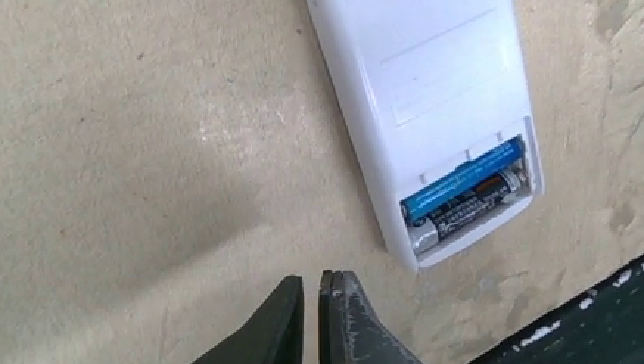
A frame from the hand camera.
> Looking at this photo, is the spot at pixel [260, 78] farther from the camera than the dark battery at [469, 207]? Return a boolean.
false
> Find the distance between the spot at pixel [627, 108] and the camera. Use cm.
22.5
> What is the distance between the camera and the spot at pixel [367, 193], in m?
0.187
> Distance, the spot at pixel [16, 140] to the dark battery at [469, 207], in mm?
122
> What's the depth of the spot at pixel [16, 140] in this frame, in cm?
14.4
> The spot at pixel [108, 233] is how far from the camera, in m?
0.159
